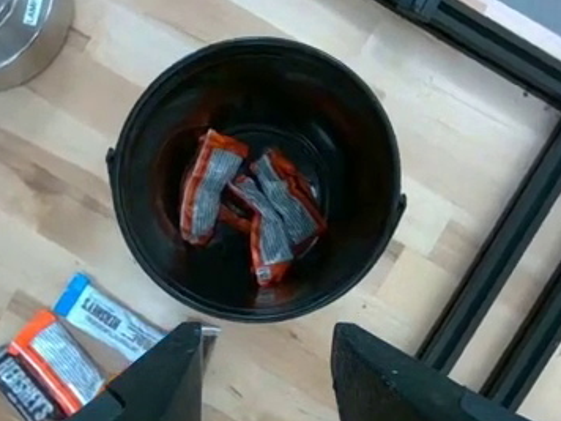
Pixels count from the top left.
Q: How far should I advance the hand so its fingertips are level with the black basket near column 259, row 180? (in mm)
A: Around 256 mm forward.
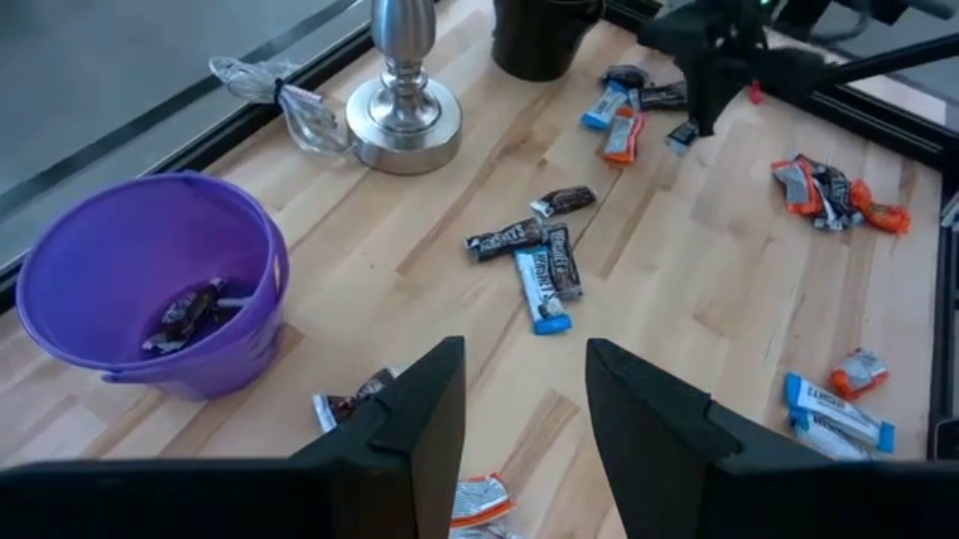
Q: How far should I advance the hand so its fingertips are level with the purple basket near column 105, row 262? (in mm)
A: Around 231 mm forward.
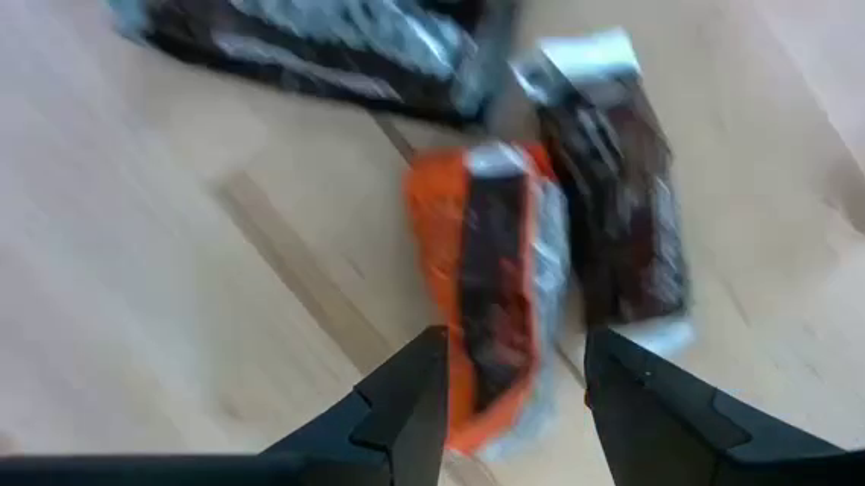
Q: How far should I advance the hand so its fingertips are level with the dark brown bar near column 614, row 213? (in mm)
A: Around 13 mm forward.
